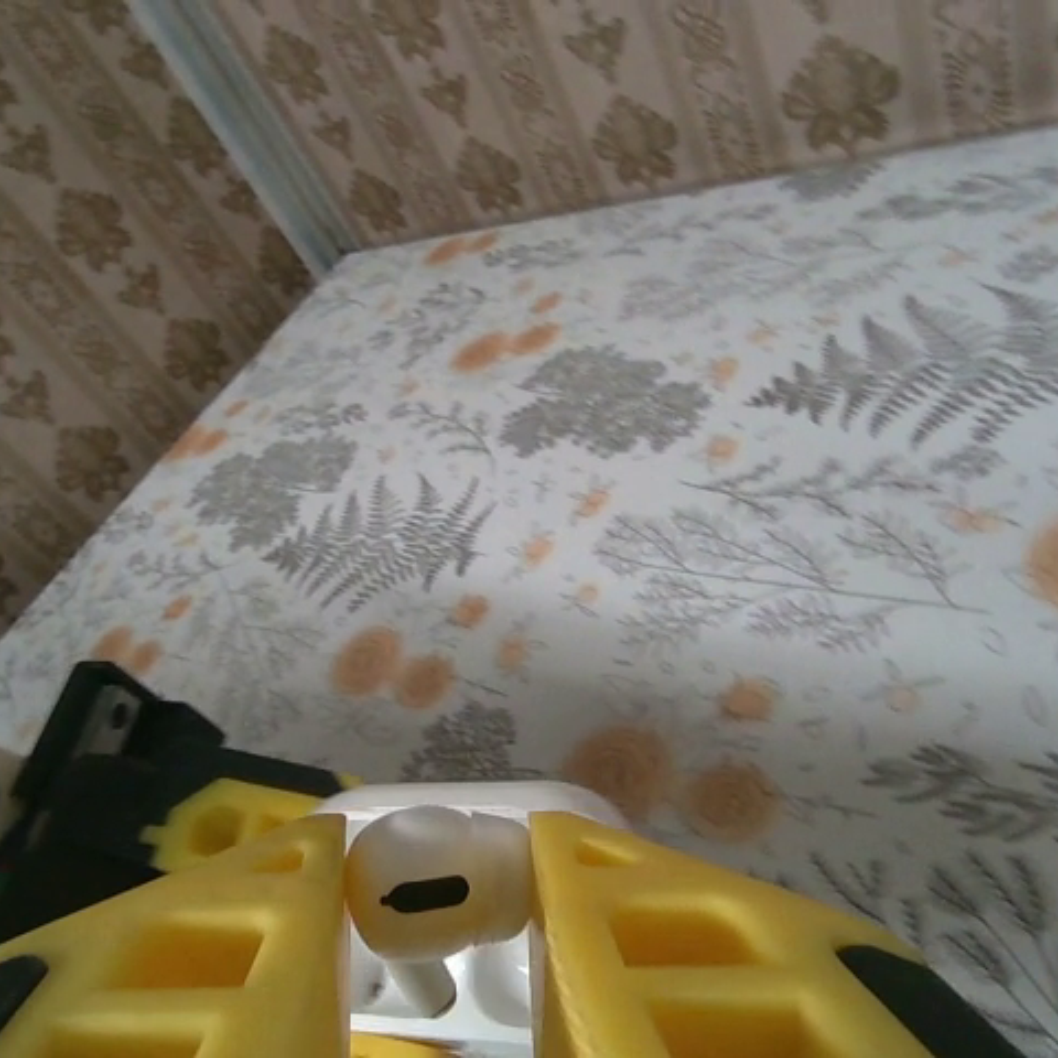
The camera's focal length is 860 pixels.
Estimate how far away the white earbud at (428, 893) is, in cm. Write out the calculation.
Real span ≈ 1.8 cm
Edges: (373, 949), (504, 818)
Apparent span = sqrt((504 - 373)^2 + (949 - 818)^2) = 185 px
Distance from the camera = focal length * real span / apparent span = 860 * 1.8 / 185 = 8.4 cm
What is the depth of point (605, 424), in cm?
44.7
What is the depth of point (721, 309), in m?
0.464
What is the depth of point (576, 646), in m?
0.356
